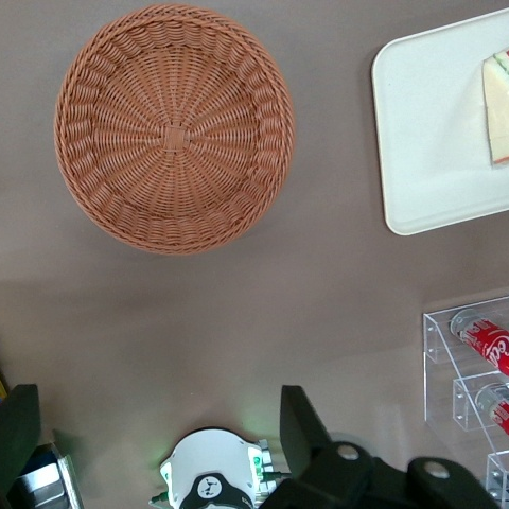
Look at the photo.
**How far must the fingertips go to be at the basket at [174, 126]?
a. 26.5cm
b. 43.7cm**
b.

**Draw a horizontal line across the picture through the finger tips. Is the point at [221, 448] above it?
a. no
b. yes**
a.

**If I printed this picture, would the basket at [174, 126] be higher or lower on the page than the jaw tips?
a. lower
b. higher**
b.

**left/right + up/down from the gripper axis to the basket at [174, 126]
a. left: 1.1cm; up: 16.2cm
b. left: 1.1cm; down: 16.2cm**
a.

